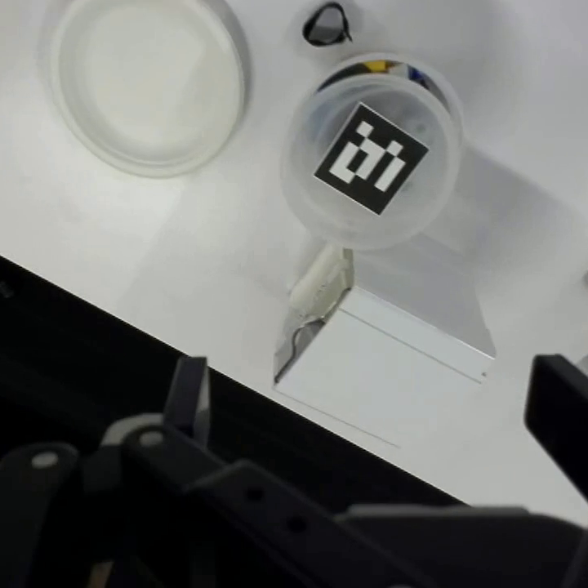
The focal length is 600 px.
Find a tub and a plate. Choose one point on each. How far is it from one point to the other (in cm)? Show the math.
Tub: pixel (336, 208), depth: about 42.3 cm
Plate: pixel (148, 82), depth: about 46.0 cm
Gap in the image plane: about 17.3 cm
Depth gap = 46.0 - 42.3 = 3.7 cm
Distance = sqrt(gap in the image plane^2 + depth gap^2) = sqrt(17.3^2 + 3.7^2) = 17.7 cm
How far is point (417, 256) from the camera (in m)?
0.481
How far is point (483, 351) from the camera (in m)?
0.421
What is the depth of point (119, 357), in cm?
175.4
